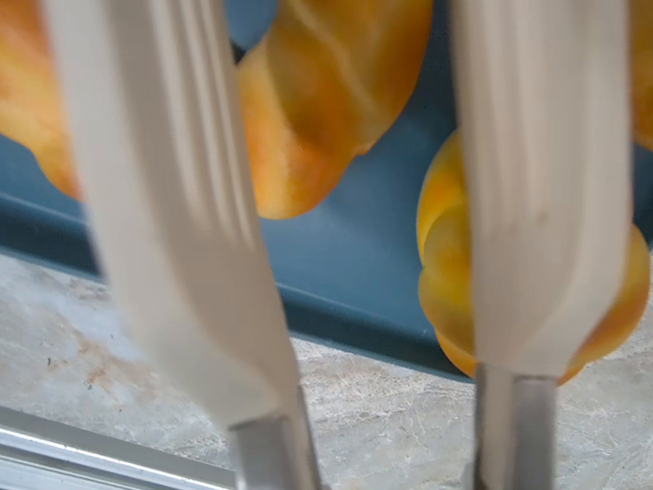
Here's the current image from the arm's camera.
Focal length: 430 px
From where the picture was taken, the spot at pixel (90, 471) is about 20.9 cm away.
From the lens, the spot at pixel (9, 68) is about 9.1 cm away.
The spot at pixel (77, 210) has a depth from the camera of 14.5 cm.
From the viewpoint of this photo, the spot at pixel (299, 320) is 15.4 cm away.
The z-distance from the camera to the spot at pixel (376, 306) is 15.7 cm.
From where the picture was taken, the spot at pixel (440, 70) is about 11.8 cm away.
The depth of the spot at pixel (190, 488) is 21.3 cm.
